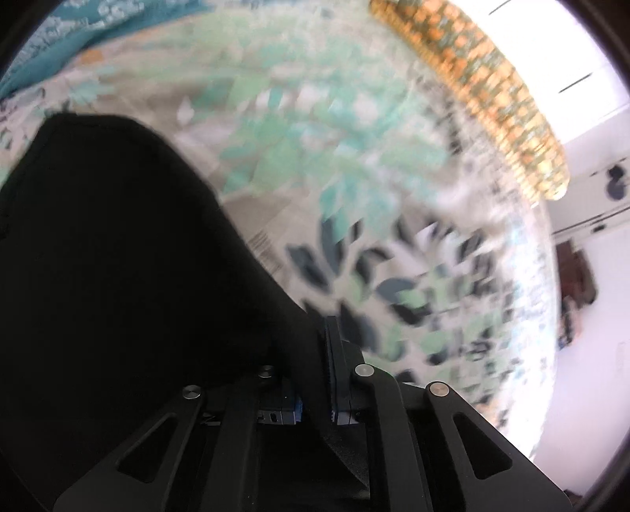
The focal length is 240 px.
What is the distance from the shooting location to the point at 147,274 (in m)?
0.122

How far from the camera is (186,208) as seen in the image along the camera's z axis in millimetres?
142

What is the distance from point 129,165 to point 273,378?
0.546 feet

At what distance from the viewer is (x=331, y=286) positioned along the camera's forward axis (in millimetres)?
186

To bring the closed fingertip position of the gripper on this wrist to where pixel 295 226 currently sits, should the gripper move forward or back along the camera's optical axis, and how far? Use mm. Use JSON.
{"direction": "forward", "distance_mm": 54}

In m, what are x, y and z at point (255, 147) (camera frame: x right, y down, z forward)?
(-0.047, -0.094, 0.183)

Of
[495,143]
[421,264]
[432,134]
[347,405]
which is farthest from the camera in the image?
[495,143]

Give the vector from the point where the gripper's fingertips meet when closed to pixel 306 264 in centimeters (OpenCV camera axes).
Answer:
(-0.4, -3.2, 5.1)

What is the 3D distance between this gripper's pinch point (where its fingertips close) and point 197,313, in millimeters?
68

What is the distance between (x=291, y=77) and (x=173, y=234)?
220 mm

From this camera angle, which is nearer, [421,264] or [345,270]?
[345,270]

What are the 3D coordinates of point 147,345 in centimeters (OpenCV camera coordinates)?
(-9.6, 5.0, 11.3)

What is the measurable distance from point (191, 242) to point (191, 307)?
0.040 meters

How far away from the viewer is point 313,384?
8.2 cm

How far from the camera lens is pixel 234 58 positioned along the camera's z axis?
0.194m

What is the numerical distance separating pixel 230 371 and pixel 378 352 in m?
0.121

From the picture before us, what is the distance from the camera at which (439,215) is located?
0.889 feet

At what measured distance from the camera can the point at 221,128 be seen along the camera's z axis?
0.567ft

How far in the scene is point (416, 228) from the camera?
24.8cm

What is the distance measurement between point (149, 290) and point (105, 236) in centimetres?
4.8

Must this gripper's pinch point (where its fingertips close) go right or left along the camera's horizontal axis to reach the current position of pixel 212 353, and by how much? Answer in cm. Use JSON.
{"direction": "left", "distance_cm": 5.9}

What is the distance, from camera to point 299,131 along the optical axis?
0.207 meters

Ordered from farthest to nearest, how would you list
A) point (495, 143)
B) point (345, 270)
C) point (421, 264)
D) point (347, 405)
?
point (495, 143) → point (421, 264) → point (345, 270) → point (347, 405)

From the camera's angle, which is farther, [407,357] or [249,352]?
[407,357]

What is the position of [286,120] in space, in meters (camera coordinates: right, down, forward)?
(-0.024, -0.133, 0.203)

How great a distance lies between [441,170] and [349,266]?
238 mm

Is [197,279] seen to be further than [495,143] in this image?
No
